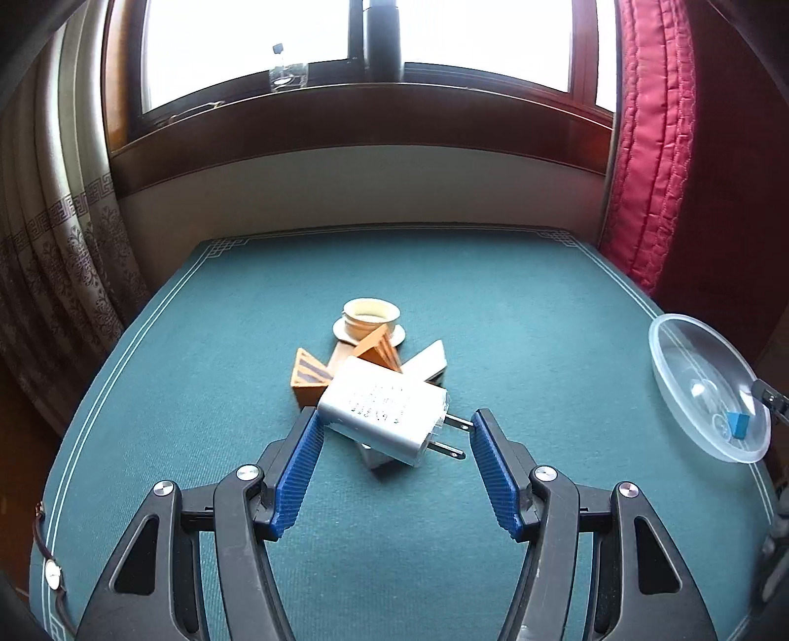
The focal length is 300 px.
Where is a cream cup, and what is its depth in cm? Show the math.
Pixel: (365, 314)
Opposite edges: (344, 320), (399, 315)
Size in the image = √((399 - 344)² + (320 - 315)²) = 55 px
Physical size ≈ 5.0 cm
Distance from the camera = focal length × physical size / size in the image = 300 × 5.0 / 55 = 27.3 cm
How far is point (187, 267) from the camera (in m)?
0.426
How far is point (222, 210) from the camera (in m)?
0.477
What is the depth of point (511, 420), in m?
0.216
